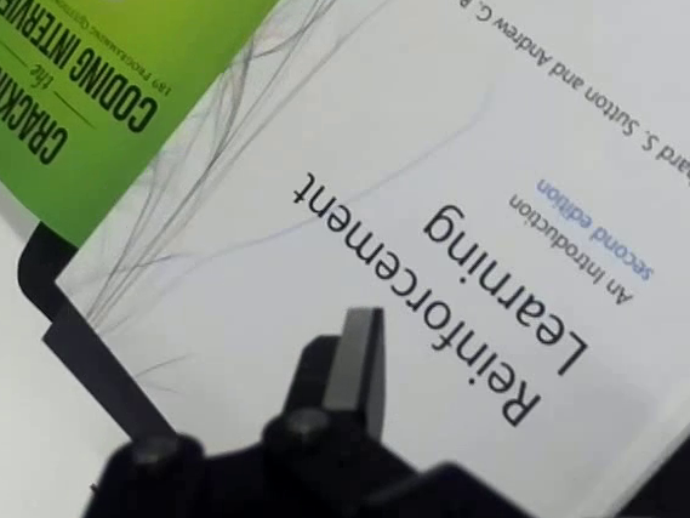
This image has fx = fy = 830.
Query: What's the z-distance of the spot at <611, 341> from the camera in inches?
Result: 8.6
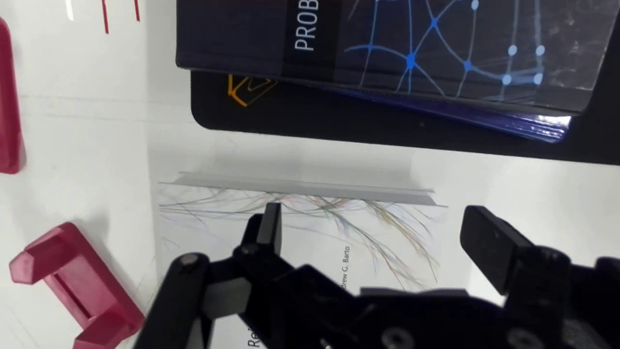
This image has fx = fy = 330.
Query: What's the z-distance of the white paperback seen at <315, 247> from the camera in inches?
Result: 10.9
